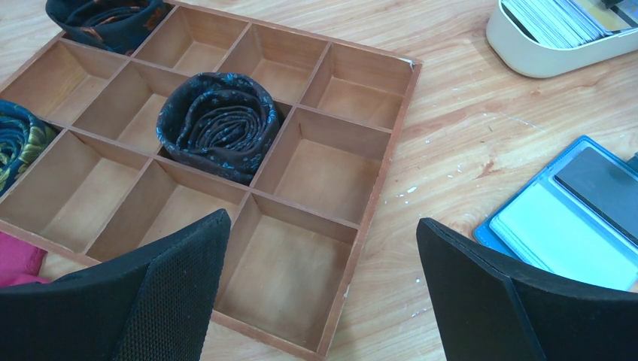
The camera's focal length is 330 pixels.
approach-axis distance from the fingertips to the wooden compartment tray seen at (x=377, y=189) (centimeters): 6.6
